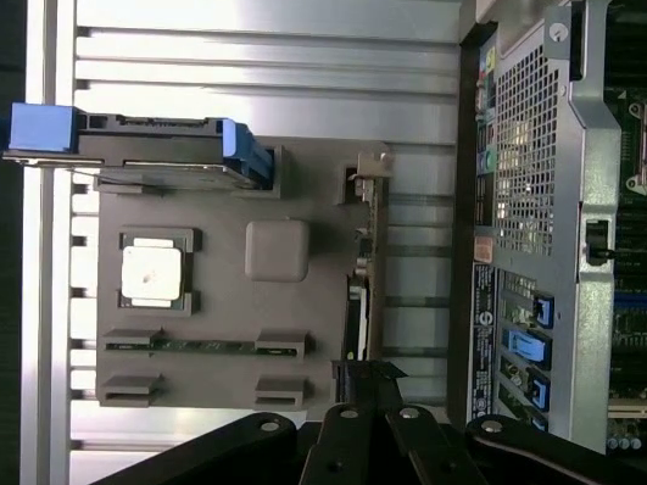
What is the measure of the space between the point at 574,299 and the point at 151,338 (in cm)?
28.0

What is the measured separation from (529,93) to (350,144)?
14.1 cm

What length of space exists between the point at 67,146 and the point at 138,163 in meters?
0.03

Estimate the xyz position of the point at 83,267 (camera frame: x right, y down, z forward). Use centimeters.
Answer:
(-18.4, 1.9, 37.8)

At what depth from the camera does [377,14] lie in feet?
1.19

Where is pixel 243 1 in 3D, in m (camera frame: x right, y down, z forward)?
(-0.061, -0.185, 0.364)

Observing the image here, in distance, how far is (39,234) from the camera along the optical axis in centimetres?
37.5

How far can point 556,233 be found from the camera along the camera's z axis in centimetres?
22.5

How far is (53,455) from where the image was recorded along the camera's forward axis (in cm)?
38.7

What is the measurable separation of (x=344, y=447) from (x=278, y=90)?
0.32 m

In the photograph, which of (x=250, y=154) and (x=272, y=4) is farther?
(x=272, y=4)

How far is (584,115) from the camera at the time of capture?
0.20 meters

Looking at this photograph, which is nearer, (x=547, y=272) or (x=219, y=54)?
(x=547, y=272)

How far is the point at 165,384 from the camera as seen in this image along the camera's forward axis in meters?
0.37

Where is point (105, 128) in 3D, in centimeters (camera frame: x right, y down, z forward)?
(-9.8, -5.1, 21.8)

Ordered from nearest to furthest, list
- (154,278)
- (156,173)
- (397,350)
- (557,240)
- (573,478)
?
(573,478), (557,240), (156,173), (154,278), (397,350)

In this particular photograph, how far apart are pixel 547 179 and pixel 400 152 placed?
14.8 cm

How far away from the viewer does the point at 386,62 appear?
1.193 feet

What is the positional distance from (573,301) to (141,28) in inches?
13.91

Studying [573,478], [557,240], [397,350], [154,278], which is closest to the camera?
[573,478]

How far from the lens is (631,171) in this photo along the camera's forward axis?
0.35 metres

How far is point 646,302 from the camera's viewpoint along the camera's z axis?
349 millimetres

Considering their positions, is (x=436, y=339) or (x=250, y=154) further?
(x=436, y=339)
